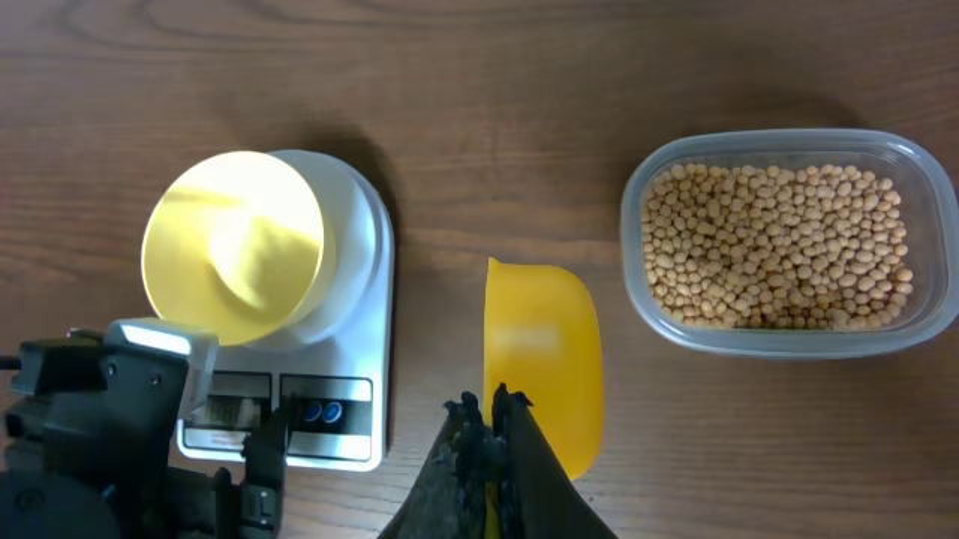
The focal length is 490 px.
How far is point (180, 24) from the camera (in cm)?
42.9
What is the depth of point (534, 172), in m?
0.354
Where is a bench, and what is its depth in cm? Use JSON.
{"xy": [495, 90], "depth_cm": 37.0}
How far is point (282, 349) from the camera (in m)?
0.328
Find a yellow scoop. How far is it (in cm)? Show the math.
Pixel: (543, 354)
Edges: (485, 368), (603, 370)
Span in the image = √((603 - 485)² + (370 - 368)²) = 118 px
Real span ≈ 2.8 cm
Depth = focal length × real span / span in the image = 490 × 2.8 / 118 = 11.6 cm
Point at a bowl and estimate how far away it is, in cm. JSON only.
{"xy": [234, 244], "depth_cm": 33.5}
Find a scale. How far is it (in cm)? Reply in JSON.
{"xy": [367, 270], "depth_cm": 32.2}
